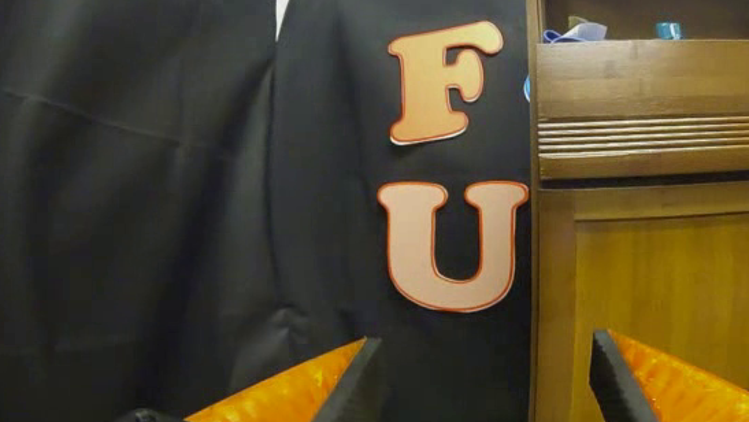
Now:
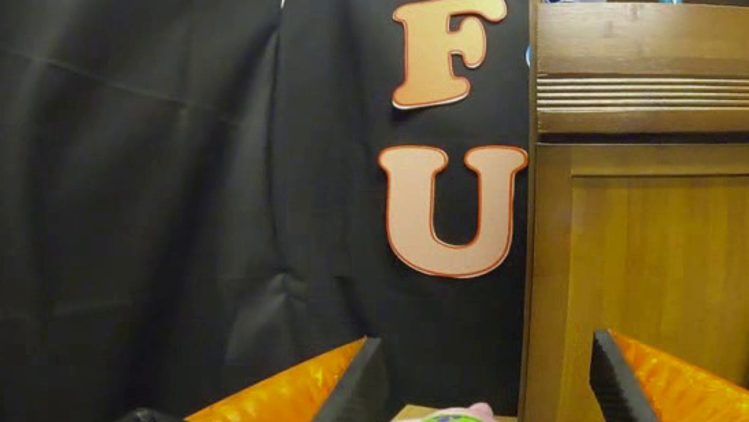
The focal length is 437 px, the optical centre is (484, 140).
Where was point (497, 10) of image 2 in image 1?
[494, 42]
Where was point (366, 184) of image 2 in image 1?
[366, 220]
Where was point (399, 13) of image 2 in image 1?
[395, 45]
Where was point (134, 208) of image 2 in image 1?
[133, 248]
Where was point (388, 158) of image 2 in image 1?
[387, 194]
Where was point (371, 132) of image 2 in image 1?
[369, 168]
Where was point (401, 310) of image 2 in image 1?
[405, 344]
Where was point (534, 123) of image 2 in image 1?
[536, 163]
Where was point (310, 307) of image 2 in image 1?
[312, 341]
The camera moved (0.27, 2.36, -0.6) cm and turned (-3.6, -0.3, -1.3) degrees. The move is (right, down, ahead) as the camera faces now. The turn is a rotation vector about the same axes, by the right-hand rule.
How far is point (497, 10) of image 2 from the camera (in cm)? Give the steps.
Same point in image 1: (494, 42)
Lens distortion: too large to triangulate
Estimated depth: about 102.1 cm
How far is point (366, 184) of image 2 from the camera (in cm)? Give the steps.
Same point in image 1: (366, 220)
Lens distortion: too large to triangulate
Estimated depth: about 100.7 cm
